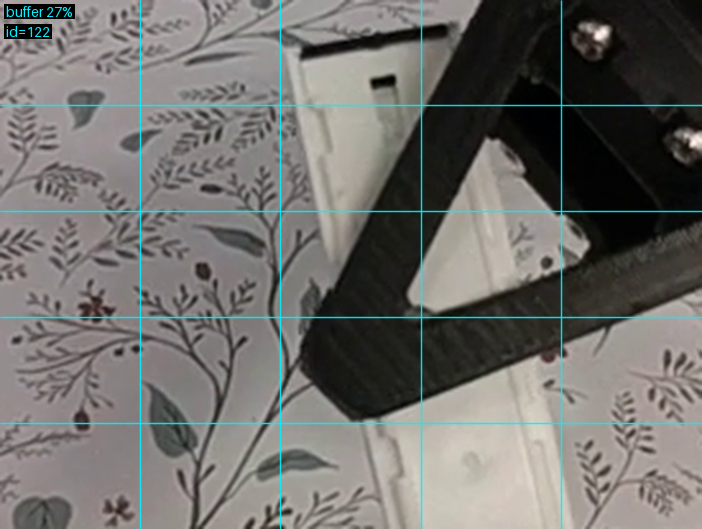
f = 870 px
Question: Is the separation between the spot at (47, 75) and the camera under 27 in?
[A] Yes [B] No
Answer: [A]

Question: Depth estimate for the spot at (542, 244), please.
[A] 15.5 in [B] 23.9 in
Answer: [A]

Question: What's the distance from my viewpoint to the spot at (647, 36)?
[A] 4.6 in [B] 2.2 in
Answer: [A]

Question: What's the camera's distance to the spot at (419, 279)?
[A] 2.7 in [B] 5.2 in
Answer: [B]

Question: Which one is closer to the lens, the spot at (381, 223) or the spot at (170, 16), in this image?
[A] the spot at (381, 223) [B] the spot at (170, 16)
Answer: [A]

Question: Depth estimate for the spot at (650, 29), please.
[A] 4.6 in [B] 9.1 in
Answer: [A]

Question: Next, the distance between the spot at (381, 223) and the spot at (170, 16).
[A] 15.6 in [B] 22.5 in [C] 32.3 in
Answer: [A]

